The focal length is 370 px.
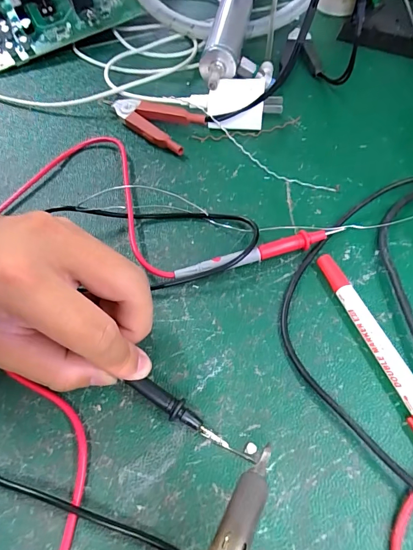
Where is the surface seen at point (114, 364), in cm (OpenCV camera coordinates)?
(-4.2, 4.1, 16.6)

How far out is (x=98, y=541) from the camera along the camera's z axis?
0.526ft

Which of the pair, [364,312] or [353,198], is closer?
[364,312]

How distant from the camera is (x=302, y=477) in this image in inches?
6.83

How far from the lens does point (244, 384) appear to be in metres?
0.200

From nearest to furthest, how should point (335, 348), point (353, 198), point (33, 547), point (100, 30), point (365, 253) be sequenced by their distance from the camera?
point (33, 547) < point (335, 348) < point (365, 253) < point (353, 198) < point (100, 30)

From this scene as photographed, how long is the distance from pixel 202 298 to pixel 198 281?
11mm

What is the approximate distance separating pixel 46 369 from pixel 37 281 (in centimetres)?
5.6

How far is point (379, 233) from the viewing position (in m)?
0.250

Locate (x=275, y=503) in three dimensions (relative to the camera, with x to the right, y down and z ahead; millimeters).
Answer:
(31, 104, 168)

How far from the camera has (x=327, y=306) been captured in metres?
0.226

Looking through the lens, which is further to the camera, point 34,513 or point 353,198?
point 353,198

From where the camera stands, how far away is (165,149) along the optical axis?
31.4 cm

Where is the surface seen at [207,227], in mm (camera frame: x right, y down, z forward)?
(0, -33, 265)

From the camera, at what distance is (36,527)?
164 millimetres

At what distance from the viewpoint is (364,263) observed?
0.795ft

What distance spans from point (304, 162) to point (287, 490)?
9.09 inches

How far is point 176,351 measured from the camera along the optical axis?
0.212m

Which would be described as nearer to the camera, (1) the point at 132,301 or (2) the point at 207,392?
(1) the point at 132,301

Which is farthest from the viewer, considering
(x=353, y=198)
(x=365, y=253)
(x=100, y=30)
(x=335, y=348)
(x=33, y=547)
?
(x=100, y=30)

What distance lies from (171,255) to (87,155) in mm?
132

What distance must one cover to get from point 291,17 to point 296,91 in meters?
0.104

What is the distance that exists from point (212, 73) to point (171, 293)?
206mm
